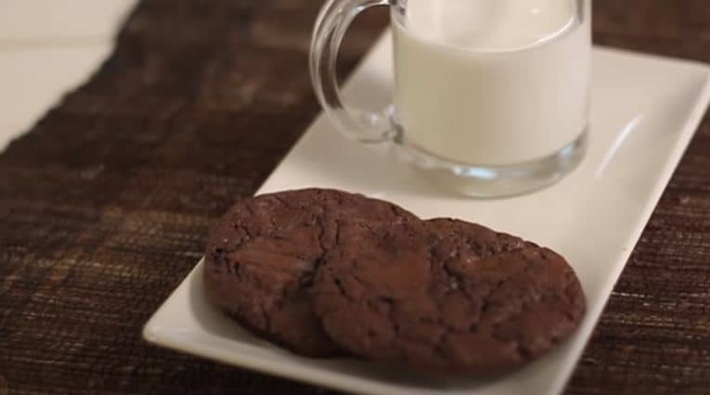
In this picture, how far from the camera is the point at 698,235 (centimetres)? ~58.7 centimetres
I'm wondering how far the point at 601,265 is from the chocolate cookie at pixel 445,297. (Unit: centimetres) ~7.3 centimetres
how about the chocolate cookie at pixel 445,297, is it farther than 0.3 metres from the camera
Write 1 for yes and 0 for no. 1
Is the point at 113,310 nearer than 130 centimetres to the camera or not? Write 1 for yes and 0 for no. 1
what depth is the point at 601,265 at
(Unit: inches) ~21.5 inches
